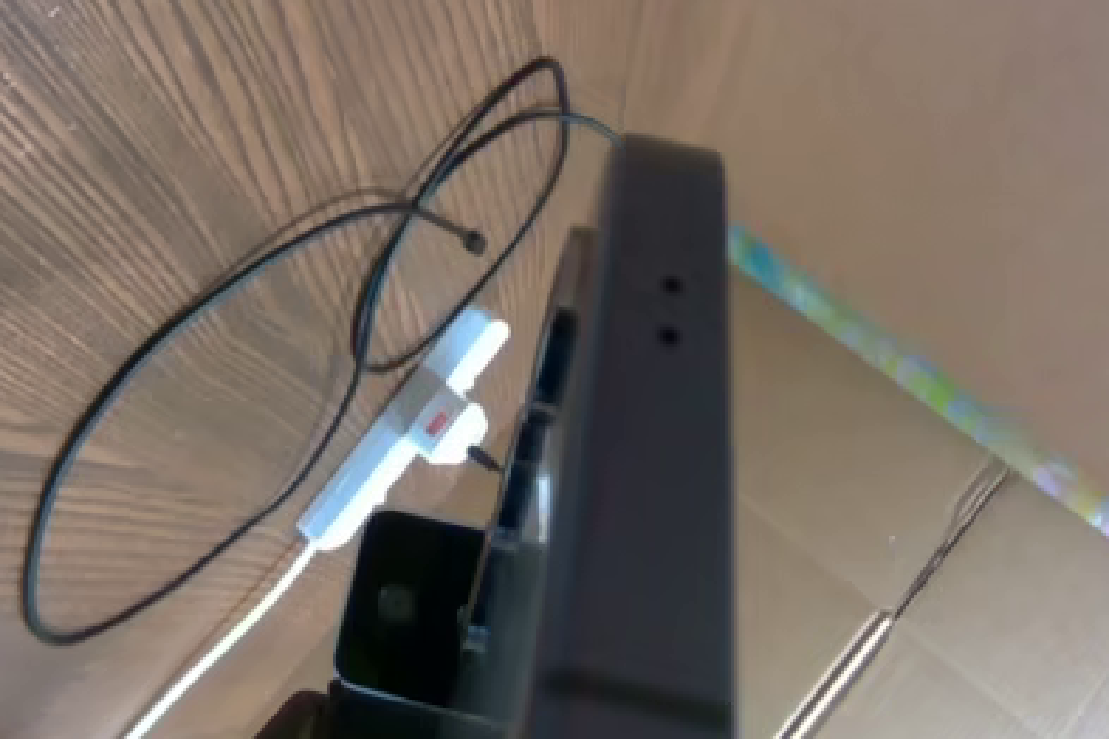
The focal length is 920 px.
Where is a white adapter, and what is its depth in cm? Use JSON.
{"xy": [430, 424], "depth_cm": 62.6}
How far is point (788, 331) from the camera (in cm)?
105.0
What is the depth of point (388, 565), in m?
0.21
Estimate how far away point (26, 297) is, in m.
0.28
